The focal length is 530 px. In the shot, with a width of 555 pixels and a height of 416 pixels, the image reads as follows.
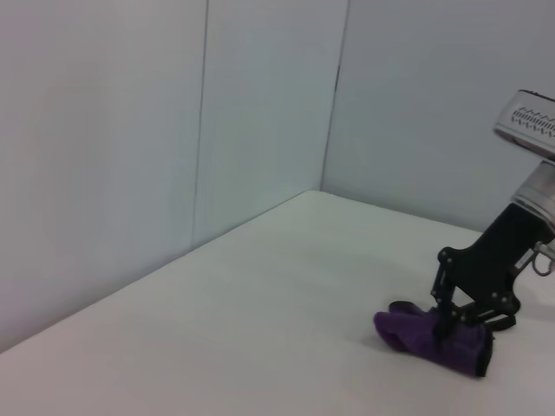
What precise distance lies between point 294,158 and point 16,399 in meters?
0.57

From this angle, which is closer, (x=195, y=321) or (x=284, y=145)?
(x=195, y=321)

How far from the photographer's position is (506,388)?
0.48 metres

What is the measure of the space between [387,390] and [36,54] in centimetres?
39.9

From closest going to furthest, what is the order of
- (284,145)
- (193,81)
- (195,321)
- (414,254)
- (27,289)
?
(27,289) < (195,321) < (193,81) < (414,254) < (284,145)

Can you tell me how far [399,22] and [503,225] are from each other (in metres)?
0.50

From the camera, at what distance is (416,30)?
2.794 feet

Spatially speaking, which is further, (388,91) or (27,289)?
(388,91)

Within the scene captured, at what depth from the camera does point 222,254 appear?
2.223 feet

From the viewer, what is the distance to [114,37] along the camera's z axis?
18.71 inches

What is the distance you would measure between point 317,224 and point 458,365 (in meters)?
0.36

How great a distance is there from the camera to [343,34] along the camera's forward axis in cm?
90.5

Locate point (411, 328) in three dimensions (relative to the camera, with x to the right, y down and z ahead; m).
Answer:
(0.135, 0.114, 0.513)

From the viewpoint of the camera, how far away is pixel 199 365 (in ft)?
1.52

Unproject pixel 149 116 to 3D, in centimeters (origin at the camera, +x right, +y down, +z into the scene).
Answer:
(-12.5, -9.7, 54.3)

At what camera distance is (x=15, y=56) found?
1.313ft

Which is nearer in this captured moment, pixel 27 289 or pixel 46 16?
pixel 46 16

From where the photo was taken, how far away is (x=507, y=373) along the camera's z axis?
0.51 metres

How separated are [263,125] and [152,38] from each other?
26.0cm

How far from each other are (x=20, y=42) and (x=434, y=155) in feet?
2.20

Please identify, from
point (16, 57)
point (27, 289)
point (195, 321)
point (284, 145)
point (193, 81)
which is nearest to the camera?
point (16, 57)

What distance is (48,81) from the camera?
0.43 meters

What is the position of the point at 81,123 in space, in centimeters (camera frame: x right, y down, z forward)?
(-16.9, -7.7, 47.0)
